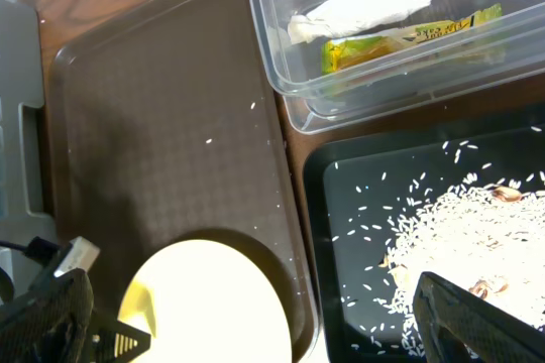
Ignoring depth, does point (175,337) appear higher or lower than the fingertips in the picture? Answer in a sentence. In the picture, point (175,337) appears lower than the fingertips.
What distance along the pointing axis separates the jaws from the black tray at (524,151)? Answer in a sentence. Moving straight along its axis, the tool tip reaches the level of the black tray at (524,151) after 15.6cm.
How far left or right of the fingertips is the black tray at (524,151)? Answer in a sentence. To be in line with the black tray at (524,151), the fingertips should slide 20.3cm right.
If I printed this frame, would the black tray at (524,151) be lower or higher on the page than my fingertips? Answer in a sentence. The black tray at (524,151) is higher in the frame.
